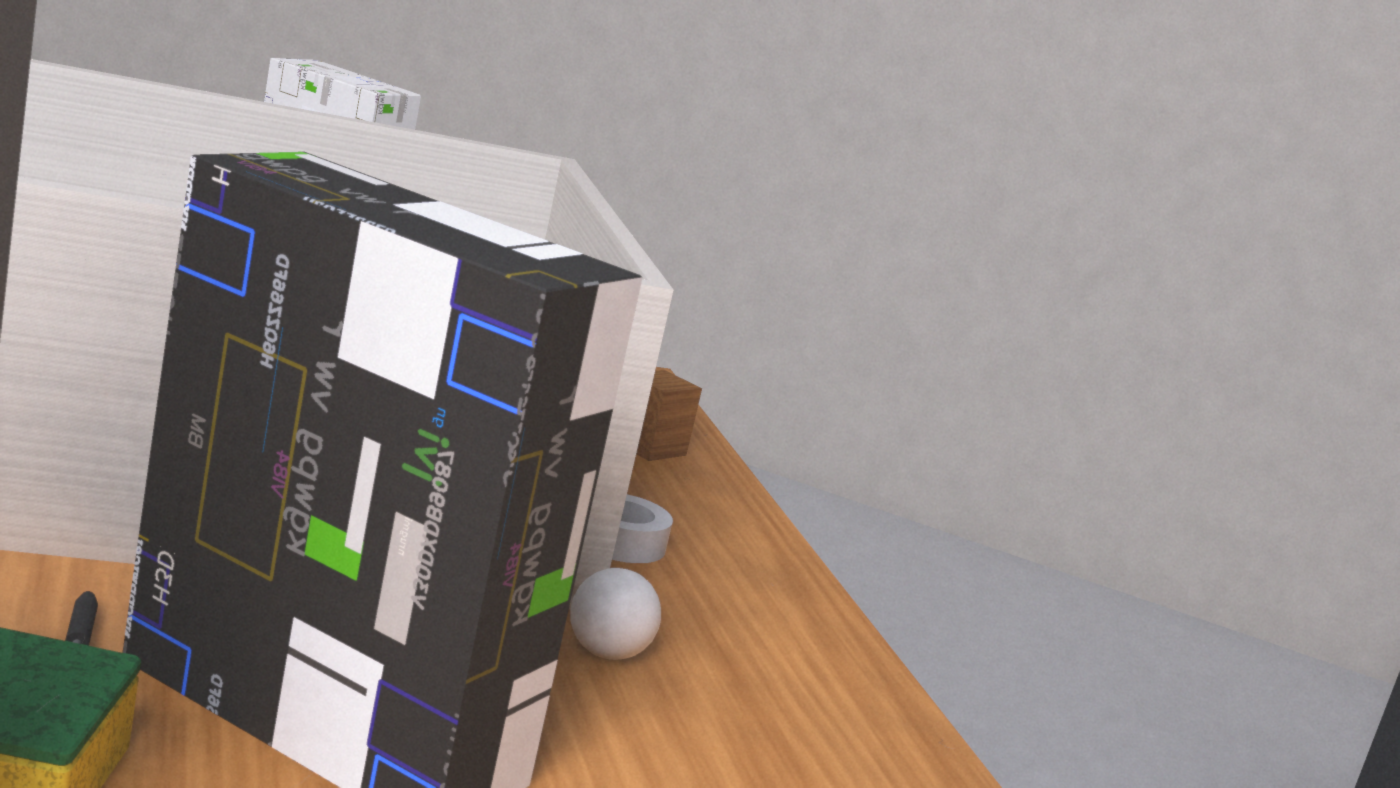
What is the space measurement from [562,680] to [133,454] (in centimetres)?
21.9

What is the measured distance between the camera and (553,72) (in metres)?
3.80

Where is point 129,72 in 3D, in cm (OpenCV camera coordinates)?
(-144.2, -81.3, 420.2)

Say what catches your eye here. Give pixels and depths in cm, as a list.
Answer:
- ball (615, 613): 76.2 cm
- box (371, 470): 60.0 cm

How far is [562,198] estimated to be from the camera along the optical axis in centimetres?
102.3

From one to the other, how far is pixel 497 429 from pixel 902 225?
3091 millimetres

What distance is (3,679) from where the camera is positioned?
57.8 cm

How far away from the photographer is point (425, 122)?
3.94 metres

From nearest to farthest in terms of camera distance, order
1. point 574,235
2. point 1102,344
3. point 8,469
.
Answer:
1. point 8,469
2. point 574,235
3. point 1102,344

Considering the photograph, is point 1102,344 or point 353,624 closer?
point 353,624

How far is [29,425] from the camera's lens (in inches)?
28.96

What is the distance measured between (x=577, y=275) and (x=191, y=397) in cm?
17.1

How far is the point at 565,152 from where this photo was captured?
3.83 metres

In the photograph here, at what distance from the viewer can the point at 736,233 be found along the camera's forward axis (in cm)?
372.9

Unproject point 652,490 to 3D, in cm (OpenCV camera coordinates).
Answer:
(-2.9, 5.9, 101.2)

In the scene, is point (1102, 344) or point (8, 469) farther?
point (1102, 344)

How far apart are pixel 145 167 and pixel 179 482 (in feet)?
1.31

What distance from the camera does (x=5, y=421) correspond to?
73.3cm
